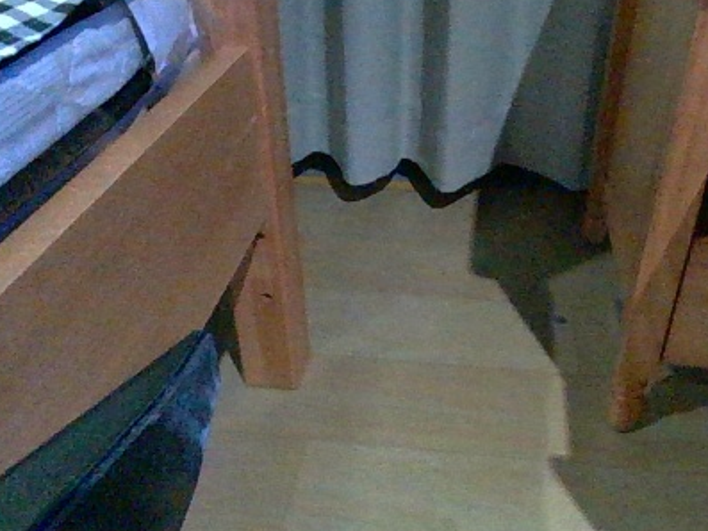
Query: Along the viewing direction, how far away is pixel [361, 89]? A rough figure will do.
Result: Looks like 993 millimeters.
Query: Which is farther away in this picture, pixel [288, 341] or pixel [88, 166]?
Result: Pixel [288, 341], I'd say.
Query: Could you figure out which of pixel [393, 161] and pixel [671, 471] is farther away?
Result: Pixel [393, 161] lies farther out.
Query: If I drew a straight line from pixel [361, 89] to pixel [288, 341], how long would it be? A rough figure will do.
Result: ~416 millimeters
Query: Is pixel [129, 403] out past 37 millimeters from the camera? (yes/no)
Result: yes
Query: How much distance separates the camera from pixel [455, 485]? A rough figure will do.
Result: Its depth is about 676 millimeters.
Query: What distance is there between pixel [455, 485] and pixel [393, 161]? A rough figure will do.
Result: It's about 573 millimeters.
